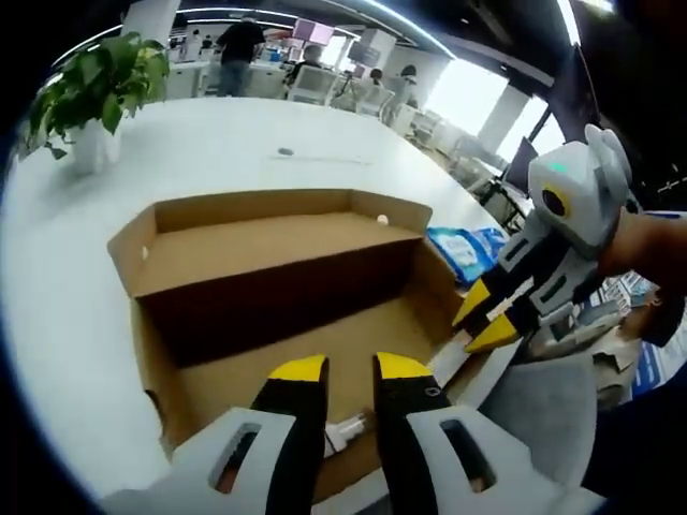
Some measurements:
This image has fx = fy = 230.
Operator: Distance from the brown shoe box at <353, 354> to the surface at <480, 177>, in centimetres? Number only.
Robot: 255.5
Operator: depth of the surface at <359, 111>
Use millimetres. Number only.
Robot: 2639
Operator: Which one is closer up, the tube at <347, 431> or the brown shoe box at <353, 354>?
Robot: tube
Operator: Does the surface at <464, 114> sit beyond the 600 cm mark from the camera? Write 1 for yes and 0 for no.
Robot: 0
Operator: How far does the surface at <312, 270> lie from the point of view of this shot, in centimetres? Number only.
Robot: 18.7
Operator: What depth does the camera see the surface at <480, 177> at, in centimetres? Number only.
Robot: 211.4
